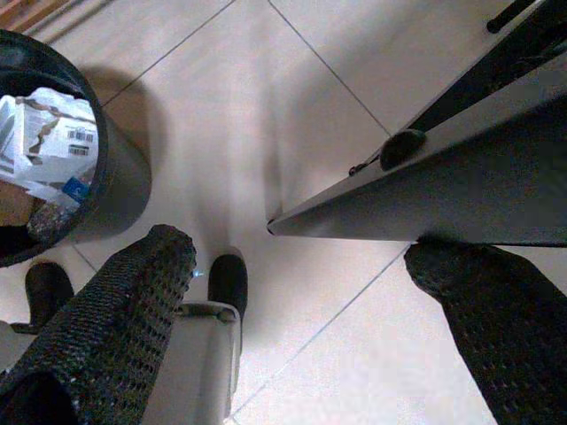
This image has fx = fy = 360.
[request] Find the distance between the spot at (171, 266) and the camera. No need to be exact.
[reply] Approximately 87mm.
[request] Which is closer to the camera if you compare the spot at (87, 163) and the spot at (325, 114)?
[reply] The spot at (87, 163).
[request] From this vantage point, how far off is the spot at (467, 255)? No need to be exact.
[reply] Approximately 84mm.
[request] Estimate the distance from the camera to the spot at (334, 303). No need to be exact.
[reply] Approximately 602mm.
[request] What distance is the spot at (288, 379) from the camera at? No need to be exact.
[reply] Approximately 598mm.
[request] The spot at (508, 290) — depth? No need to be exact.
[reply] Approximately 72mm.
[request] How far are the spot at (334, 303) and the spot at (467, 255) from each other? No need to be exact.
[reply] Approximately 540mm.
